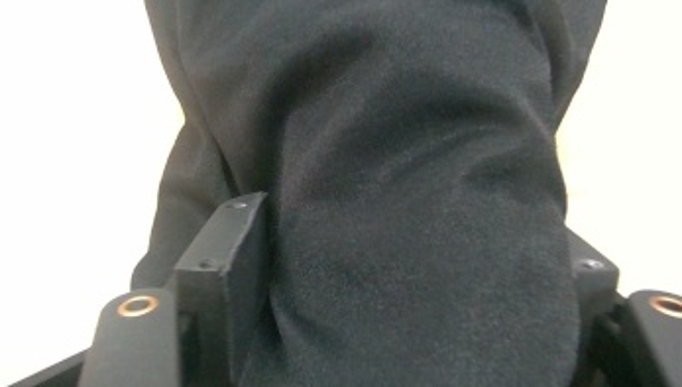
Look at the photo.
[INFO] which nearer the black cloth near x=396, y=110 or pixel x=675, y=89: the black cloth near x=396, y=110
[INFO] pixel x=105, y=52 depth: 6.3 in
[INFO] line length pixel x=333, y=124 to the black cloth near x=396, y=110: 0.5 in
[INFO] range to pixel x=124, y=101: 5.8 in
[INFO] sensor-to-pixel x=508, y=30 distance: 3.1 in
